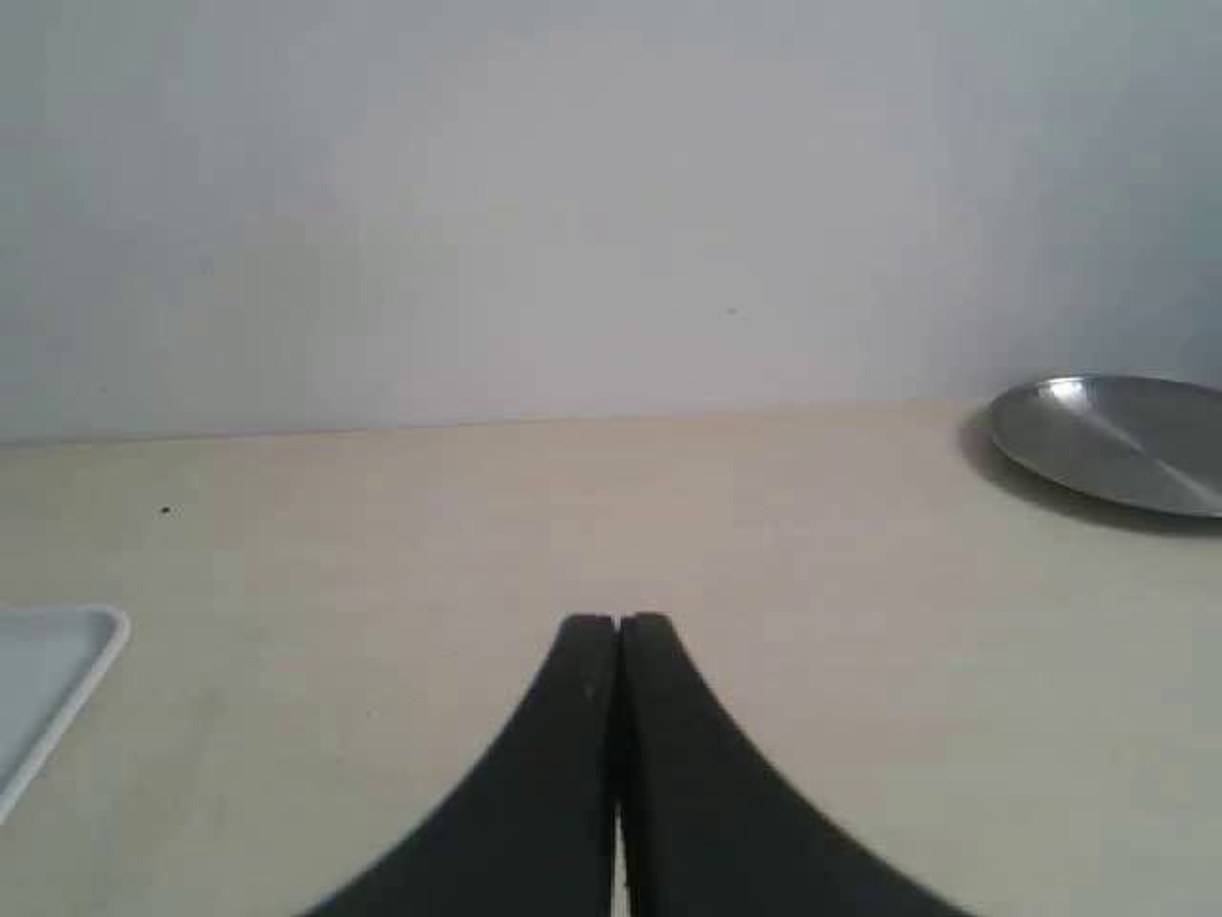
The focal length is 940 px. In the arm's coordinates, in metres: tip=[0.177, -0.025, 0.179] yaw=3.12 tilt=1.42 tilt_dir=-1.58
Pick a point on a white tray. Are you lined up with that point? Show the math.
White tray: pixel (58, 650)
Going straight down, the gripper lands: below the picture
Error right in the picture ≈ -0.275 m
Error up in the picture ≈ 0.264 m
Picture right, in the arm's axes = (cos(yaw), sin(yaw)) = (cos(3.12), sin(3.12)) = (-1.000, 0.022)
Picture up, in the arm's axes = (-sin(yaw), cos(yaw)) = (-0.022, -1.000)
Move = error right × picture right + error up × picture up = -0.275 × (-1.000, 0.022) + 0.264 × (-0.022, -1.000) = (0.269, -0.270) m
Target = tip + move = (0.177, -0.025) + (0.269, -0.270) = (0.446, -0.295) m
Distance to move = √(0.269² + (-0.270)²) = 0.381 m
Lined up (within 0.02 m)? 0.381 ≥ 0.02, so no
